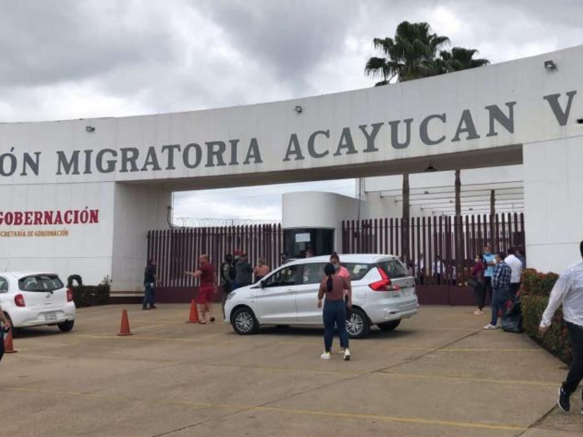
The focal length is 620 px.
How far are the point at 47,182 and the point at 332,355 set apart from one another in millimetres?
16154

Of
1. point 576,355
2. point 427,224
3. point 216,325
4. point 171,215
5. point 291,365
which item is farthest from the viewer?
point 171,215

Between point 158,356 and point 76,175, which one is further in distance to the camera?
point 76,175

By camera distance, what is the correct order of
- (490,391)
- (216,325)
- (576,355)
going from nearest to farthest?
1. (576,355)
2. (490,391)
3. (216,325)

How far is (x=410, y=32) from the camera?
2657 centimetres

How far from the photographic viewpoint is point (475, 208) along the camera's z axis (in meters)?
35.4

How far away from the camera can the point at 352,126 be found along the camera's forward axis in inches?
736

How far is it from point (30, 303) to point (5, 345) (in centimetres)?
209

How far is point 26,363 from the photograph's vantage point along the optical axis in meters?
10.4

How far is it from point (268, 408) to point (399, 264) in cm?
635

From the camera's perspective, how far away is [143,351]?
1138cm

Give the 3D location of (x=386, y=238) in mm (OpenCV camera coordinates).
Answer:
(3036, 637, 19642)

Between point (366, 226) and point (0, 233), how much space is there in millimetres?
13190

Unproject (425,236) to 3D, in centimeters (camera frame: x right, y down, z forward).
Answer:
(414, 56, 1905)

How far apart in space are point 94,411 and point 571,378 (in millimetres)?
4969

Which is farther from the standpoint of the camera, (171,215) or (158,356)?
(171,215)

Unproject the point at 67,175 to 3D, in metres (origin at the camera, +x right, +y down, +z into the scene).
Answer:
(-7.94, -1.53, 22.58)

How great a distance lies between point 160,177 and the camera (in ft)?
71.3

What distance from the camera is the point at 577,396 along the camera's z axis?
6742 millimetres

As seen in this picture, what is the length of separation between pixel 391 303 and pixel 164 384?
16.2 ft

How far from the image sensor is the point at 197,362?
9.95 meters

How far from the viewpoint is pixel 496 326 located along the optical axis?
12649 millimetres

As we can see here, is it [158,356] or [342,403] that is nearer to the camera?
[342,403]
